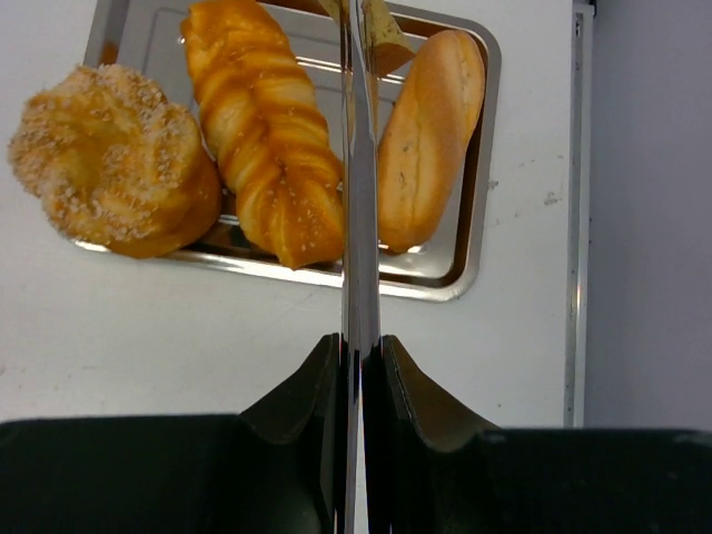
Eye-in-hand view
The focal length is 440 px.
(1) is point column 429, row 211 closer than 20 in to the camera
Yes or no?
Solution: yes
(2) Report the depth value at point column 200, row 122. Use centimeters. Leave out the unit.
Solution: 34.2
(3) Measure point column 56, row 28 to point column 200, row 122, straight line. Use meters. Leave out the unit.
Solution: 0.155
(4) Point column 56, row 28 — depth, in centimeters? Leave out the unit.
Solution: 36.0
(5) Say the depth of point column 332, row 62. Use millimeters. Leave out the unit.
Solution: 384
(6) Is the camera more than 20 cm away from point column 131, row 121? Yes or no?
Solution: yes
